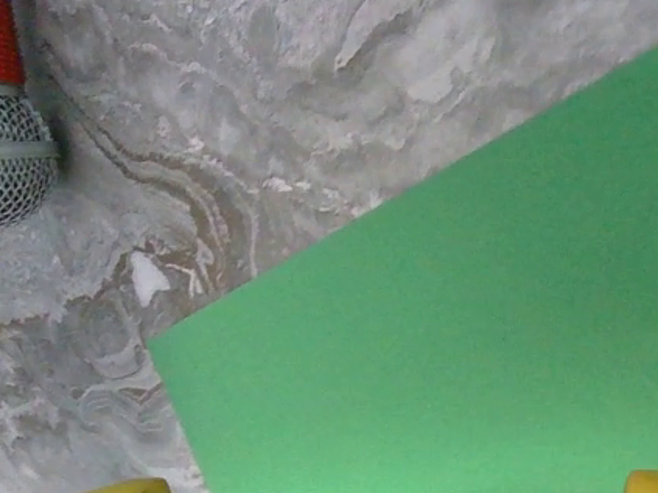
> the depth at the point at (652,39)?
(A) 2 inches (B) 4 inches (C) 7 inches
B
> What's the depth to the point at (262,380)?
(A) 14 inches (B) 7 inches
B
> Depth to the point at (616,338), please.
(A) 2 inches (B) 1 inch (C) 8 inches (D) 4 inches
D
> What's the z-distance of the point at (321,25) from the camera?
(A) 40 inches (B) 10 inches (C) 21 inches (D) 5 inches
D
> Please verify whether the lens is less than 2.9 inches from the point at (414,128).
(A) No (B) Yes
A
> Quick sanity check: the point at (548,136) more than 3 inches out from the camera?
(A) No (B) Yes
B
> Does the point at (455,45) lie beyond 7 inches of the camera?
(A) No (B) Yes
A
